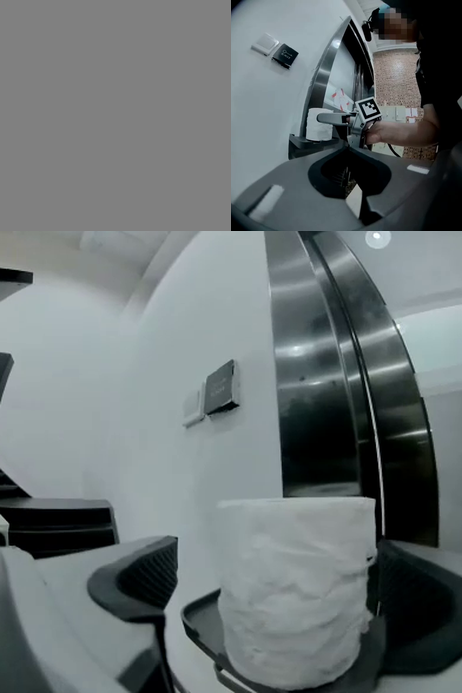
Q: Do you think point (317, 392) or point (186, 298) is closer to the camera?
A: point (317, 392)
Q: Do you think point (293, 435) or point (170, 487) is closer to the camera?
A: point (293, 435)
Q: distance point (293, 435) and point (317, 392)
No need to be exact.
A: 48 mm
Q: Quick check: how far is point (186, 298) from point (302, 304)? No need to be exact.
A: 691 mm
